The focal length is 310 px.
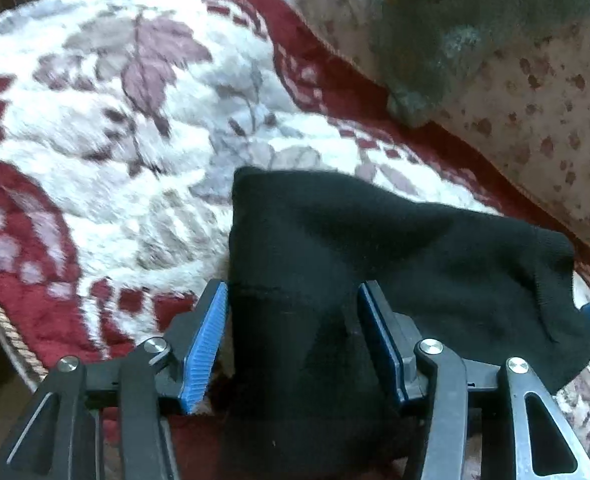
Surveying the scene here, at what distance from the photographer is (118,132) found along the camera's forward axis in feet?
0.692

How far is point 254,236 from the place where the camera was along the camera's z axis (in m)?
0.134

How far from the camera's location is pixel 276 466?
9.2cm

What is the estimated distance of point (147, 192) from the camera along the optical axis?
0.760 ft

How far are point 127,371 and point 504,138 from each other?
49.9cm

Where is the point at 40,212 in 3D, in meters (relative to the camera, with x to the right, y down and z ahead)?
(-0.185, -0.015, 0.167)

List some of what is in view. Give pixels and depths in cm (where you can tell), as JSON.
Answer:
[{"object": "black knit pants", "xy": [377, 258], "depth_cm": 15.5}, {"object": "floral pillow", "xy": [572, 88]}]

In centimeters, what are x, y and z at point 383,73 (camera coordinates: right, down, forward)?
(13.2, -24.1, 39.0)

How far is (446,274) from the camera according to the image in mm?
164

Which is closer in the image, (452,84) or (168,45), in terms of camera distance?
(168,45)

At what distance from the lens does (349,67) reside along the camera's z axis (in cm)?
39.8

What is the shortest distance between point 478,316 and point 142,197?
25.3 cm

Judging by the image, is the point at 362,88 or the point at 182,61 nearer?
the point at 182,61

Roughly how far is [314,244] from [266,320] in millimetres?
41

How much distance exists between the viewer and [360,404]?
0.105m

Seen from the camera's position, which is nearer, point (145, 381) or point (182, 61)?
point (145, 381)

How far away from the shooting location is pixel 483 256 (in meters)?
0.168

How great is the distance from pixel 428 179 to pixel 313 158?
133 mm
